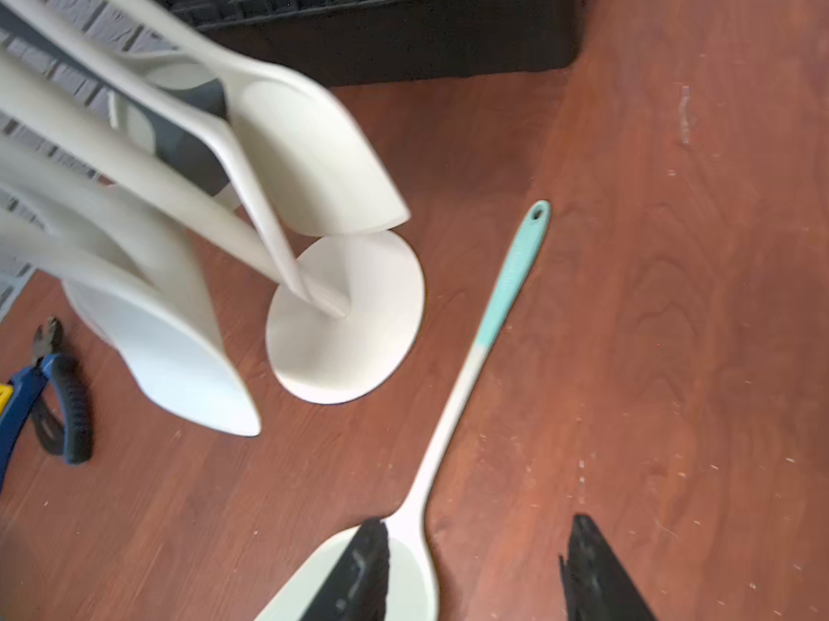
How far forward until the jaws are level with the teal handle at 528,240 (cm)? 25.6cm
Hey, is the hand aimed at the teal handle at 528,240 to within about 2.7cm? no
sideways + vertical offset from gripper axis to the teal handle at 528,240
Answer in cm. 3.3cm right and 4.4cm down
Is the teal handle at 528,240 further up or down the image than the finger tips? up
